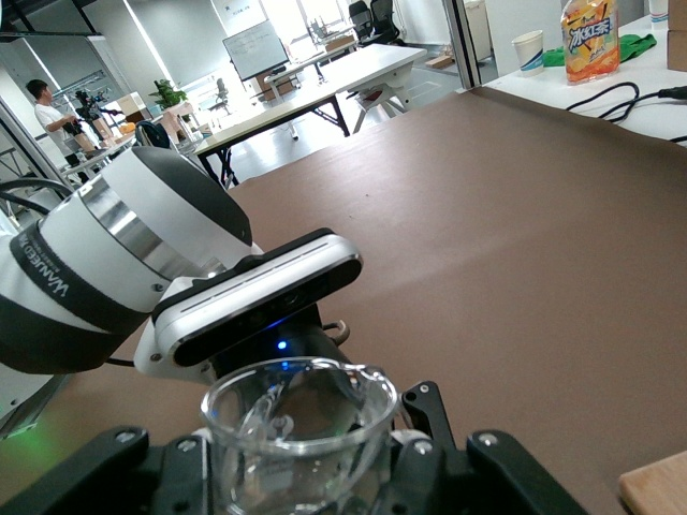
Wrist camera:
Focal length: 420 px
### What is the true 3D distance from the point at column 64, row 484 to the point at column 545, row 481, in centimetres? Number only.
11.3

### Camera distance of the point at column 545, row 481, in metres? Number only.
0.100

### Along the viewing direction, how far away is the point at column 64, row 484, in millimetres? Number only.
95

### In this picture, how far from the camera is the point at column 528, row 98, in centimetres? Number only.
90.5

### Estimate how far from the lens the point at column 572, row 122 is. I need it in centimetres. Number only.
71.0

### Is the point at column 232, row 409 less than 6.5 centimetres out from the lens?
nope

